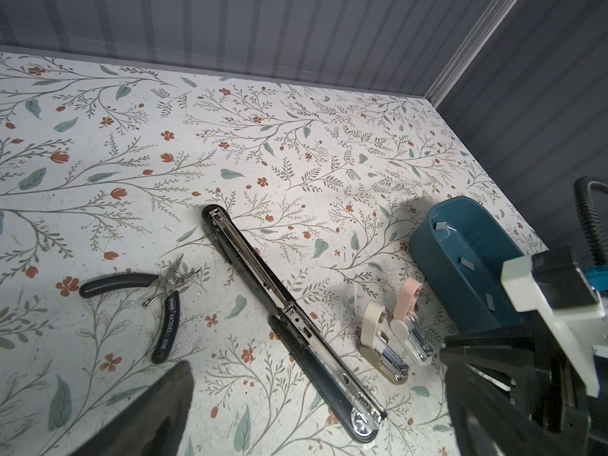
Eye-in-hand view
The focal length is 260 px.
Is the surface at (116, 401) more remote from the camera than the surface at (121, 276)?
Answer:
no
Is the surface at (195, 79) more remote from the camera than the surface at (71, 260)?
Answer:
yes
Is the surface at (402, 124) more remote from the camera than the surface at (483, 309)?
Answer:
yes
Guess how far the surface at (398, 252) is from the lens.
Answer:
16 inches
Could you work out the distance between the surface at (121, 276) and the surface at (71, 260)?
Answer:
2 inches
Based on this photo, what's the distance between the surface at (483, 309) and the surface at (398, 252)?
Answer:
5 inches
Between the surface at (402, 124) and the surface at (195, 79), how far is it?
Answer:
18 inches
